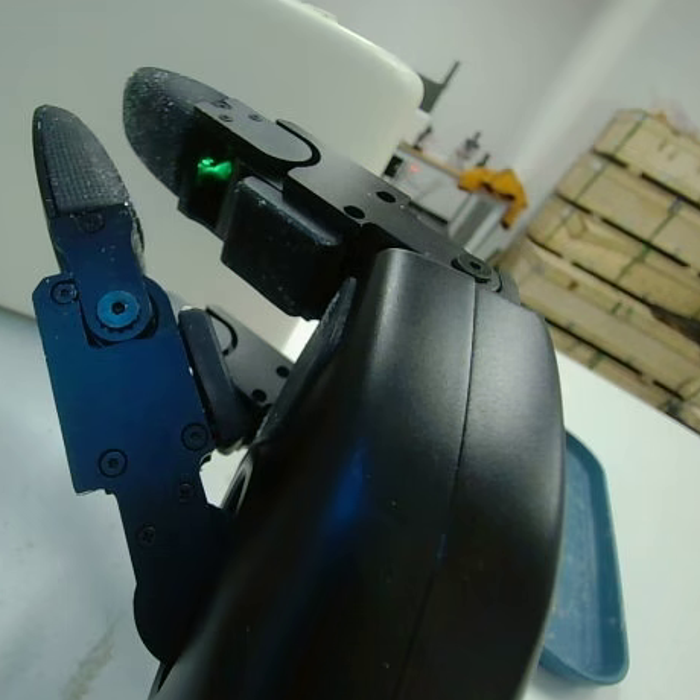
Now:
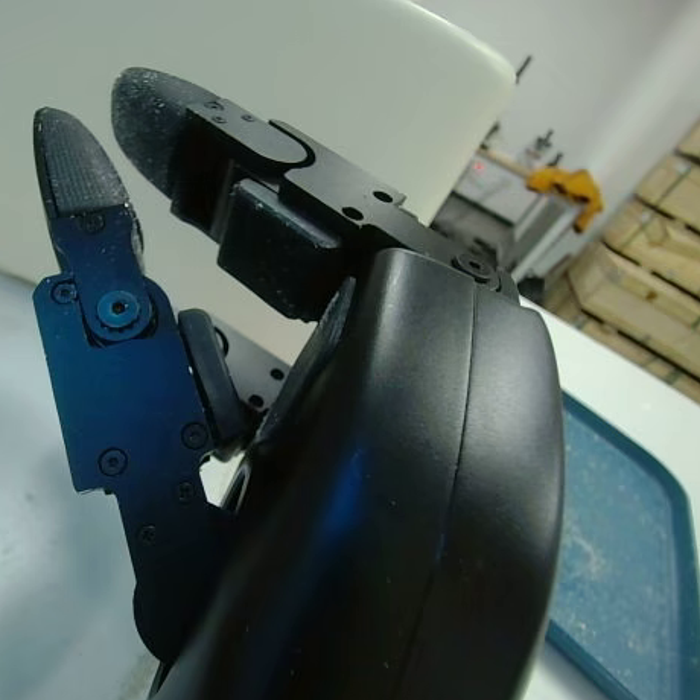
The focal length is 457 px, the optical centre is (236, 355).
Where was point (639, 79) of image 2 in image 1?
[558, 83]
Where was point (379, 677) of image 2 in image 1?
on the gripper
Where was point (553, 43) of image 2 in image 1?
[478, 48]
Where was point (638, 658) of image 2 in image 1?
[561, 622]
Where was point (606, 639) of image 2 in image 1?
hidden
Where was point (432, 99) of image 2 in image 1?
[347, 109]
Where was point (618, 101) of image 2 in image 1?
[539, 103]
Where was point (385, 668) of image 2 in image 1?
on the gripper
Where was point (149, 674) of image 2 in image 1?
[90, 679]
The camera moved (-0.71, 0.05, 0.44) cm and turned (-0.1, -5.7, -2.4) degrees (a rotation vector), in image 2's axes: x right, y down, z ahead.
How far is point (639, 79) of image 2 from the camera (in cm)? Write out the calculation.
Match in image 1: (558, 83)
Lens distortion: too large to triangulate
Estimated depth ≈ 257.8 cm
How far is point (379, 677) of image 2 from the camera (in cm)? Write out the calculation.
Match in image 1: it moves with the camera, so can't triangulate
Estimated depth ≈ 4.5 cm
